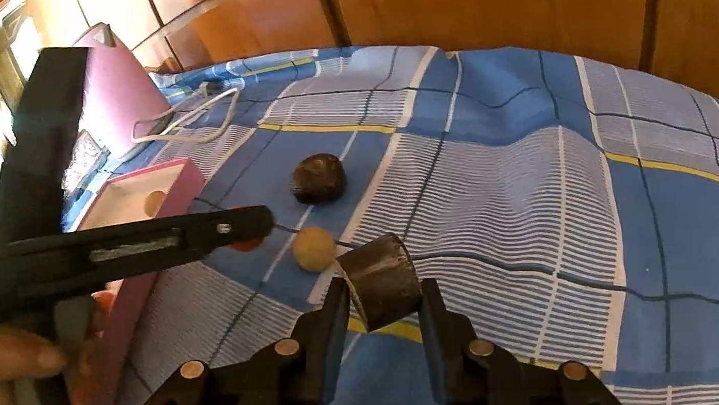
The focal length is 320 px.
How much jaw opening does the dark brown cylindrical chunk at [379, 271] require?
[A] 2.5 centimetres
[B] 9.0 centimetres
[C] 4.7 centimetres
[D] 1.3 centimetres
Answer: [A] 2.5 centimetres
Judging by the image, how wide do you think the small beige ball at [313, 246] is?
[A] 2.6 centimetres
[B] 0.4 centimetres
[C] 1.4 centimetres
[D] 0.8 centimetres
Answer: [A] 2.6 centimetres
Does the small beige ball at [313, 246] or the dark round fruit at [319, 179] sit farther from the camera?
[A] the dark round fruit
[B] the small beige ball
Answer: [A] the dark round fruit
